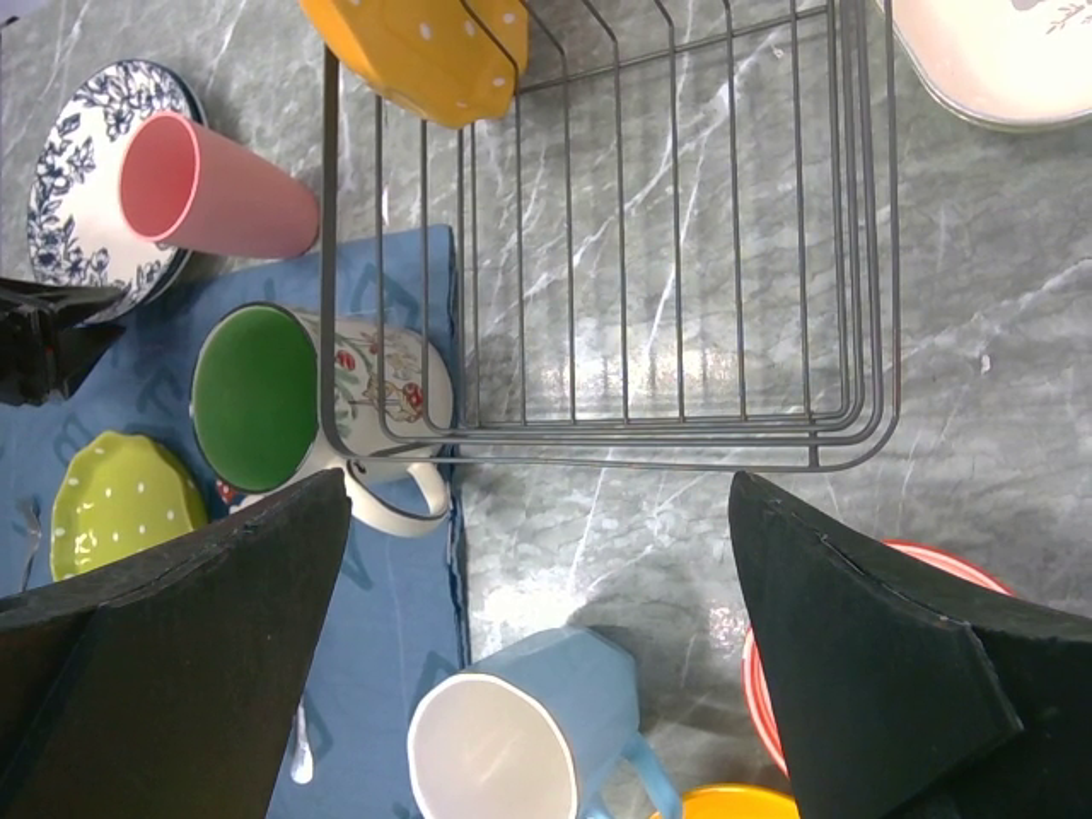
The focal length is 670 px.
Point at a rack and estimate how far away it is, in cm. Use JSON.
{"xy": [673, 217], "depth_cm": 36.5}
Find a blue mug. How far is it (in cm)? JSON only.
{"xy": [521, 734], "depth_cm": 31.8}
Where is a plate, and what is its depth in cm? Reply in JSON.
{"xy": [81, 243], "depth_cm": 57.0}
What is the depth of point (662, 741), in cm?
35.9
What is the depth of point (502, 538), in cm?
40.6
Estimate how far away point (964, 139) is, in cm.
30.4
